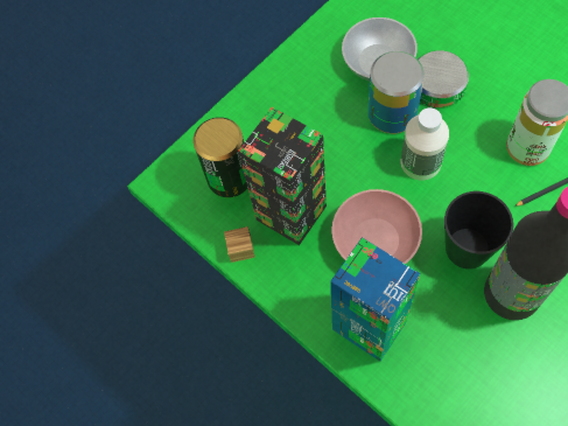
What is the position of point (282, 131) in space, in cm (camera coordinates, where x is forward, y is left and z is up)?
(89.1, 0.1, 9.7)

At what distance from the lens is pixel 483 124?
111.2 cm

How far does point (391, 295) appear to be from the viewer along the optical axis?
2.647ft

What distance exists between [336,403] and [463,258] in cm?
71.3

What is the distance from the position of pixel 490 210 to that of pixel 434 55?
10.81 inches

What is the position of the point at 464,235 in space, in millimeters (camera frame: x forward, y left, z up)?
(1040, -250, -31)

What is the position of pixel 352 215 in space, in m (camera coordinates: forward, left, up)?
(1.051, -0.096, -0.003)

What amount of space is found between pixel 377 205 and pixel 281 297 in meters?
0.18

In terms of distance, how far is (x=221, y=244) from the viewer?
41.89 inches

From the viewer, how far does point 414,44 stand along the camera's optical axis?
3.723 feet

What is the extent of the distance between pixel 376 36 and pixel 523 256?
49.1 cm

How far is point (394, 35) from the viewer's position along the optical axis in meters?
1.17

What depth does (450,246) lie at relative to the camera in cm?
97.4

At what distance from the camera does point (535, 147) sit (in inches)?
40.36

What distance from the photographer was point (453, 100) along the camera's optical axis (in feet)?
3.65

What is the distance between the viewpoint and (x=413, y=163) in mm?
1046
